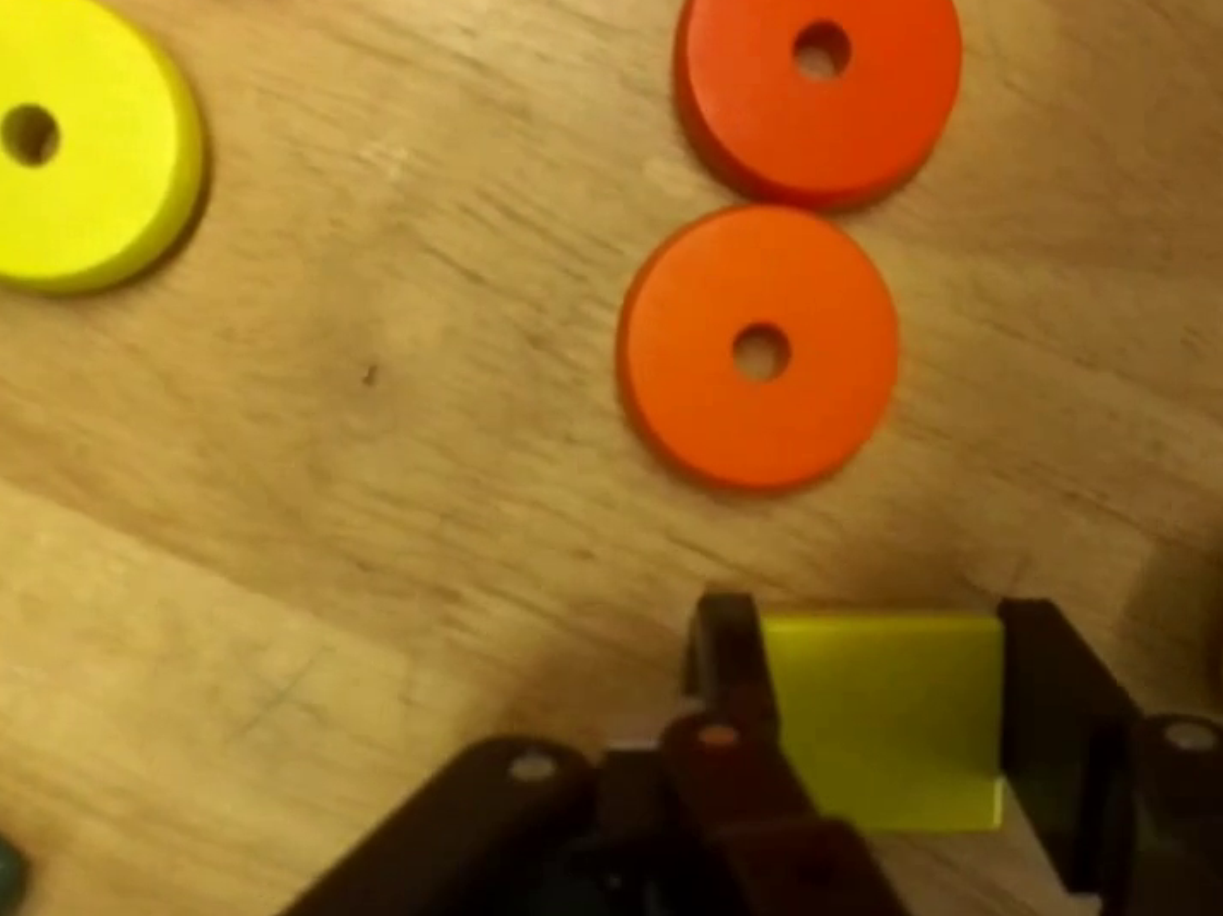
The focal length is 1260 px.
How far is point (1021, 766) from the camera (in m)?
0.16
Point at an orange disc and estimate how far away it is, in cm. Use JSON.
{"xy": [823, 31], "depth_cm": 15.9}
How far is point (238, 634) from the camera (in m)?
0.17
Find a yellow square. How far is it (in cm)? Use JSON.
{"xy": [882, 677], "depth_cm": 16.3}
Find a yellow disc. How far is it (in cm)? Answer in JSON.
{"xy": [38, 100], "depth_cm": 15.1}
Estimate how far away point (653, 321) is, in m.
0.16
